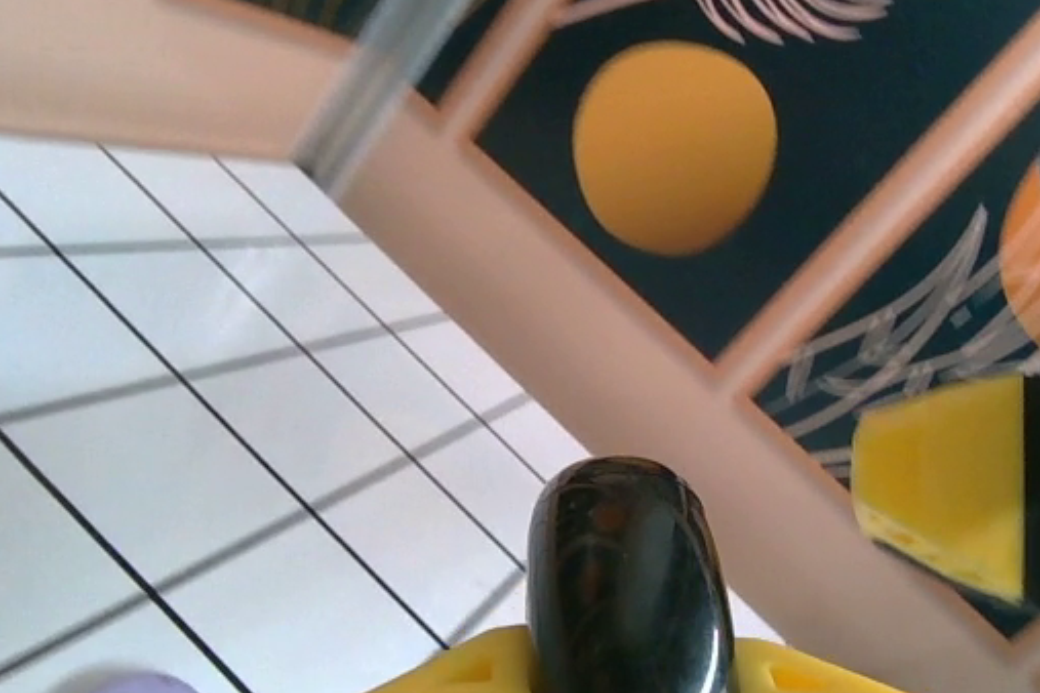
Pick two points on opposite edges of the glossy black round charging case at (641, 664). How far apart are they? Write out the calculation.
Actual span ≈ 1.8 cm
Edge pixels: (534, 669), (734, 661)
Span in pixels = sqrt((734 - 534)^2 + (669 - 661)^2) = 200 px
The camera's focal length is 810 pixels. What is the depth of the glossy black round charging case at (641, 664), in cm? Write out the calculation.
Depth = focal length * actual span / span in pixels = 810 * 1.8 / 200 = 7.3 cm
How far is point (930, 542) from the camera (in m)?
0.20
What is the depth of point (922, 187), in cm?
65.1
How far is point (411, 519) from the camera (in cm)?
46.7
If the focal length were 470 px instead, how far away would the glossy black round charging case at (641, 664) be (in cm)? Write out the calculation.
Depth = focal length * actual span / span in pixels = 470 * 1.8 / 200 = 4.2 cm
